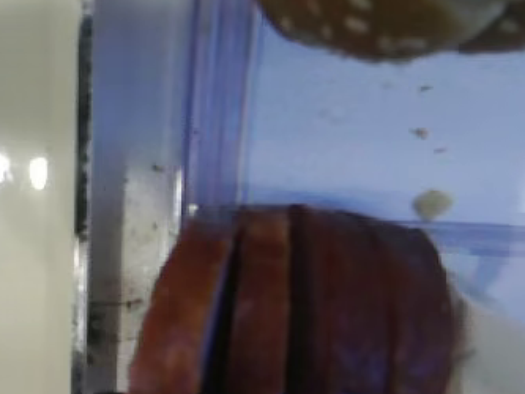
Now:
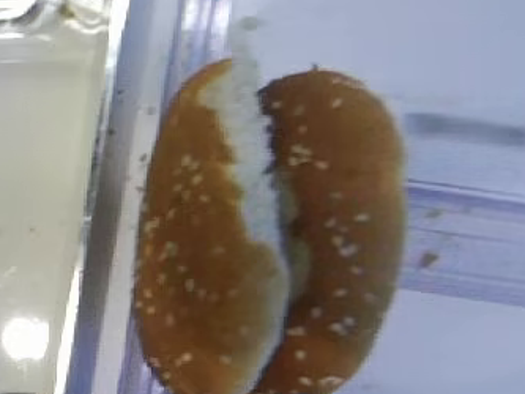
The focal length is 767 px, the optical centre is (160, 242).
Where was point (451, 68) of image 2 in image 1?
out of view
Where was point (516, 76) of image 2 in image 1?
out of view
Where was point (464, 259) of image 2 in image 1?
out of view
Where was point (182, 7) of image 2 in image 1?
out of view
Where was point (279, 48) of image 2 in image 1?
out of view
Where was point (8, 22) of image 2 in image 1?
out of view
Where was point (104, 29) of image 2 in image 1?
out of view
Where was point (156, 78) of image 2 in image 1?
out of view
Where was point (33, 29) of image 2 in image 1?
out of view
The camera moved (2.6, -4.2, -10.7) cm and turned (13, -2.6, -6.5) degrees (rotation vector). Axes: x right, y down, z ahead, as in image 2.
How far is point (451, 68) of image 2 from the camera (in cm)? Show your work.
Same point in image 1: out of view, so can't triangulate
Depth by eye ≈ 24.7 cm
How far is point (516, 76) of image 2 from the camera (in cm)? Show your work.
Same point in image 1: out of view, so can't triangulate
Depth by eye ≈ 24.7 cm
